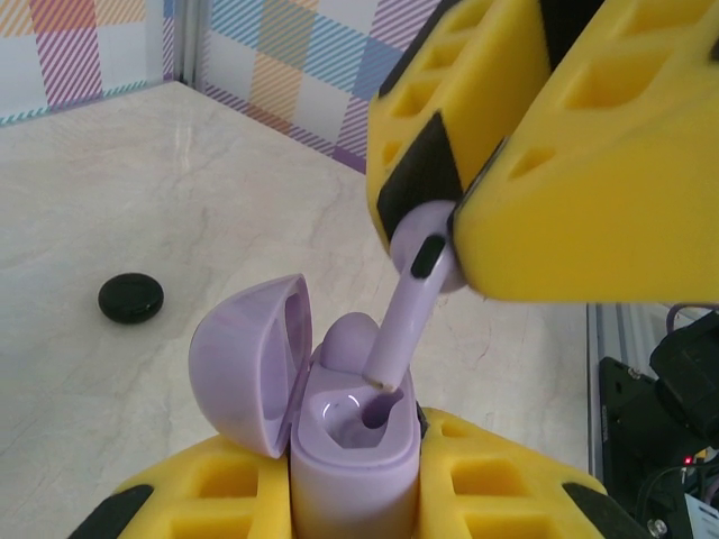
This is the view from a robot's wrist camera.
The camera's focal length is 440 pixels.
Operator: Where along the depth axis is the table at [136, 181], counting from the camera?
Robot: About 49.7 cm from the camera.
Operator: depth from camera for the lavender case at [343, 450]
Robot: Close to 6.2 cm.
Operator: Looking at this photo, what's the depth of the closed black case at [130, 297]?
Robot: It's 35.8 cm away.
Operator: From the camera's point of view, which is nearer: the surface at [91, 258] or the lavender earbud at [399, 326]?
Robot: The lavender earbud at [399, 326], it seems.
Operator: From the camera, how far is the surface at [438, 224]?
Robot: That's 6.8 cm.
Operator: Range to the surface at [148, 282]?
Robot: Its depth is about 37.4 cm.
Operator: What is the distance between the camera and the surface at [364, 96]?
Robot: 68.5 cm from the camera.
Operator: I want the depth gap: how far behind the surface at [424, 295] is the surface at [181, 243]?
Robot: By about 38.1 cm.
